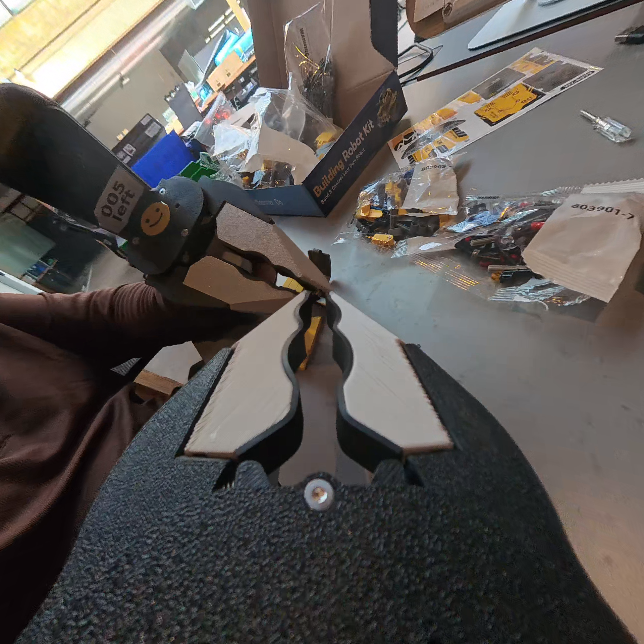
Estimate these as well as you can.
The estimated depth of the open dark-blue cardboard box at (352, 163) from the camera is 384 millimetres.
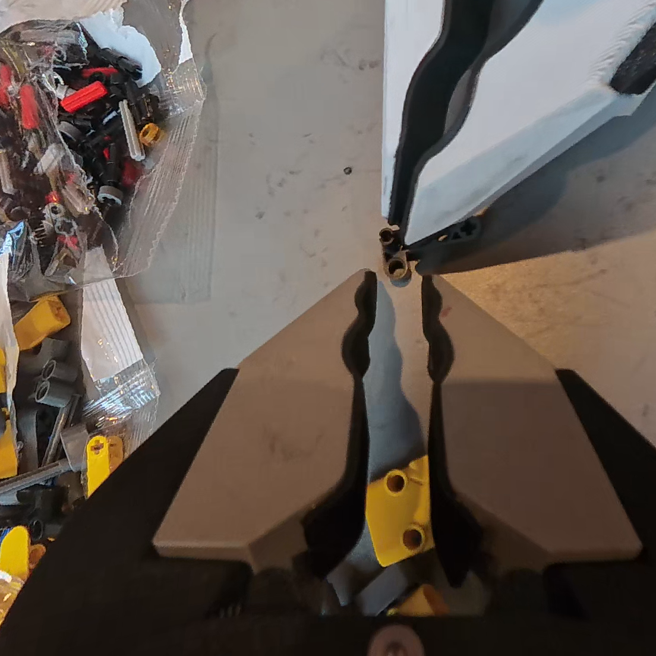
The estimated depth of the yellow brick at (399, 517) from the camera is 139 millimetres.
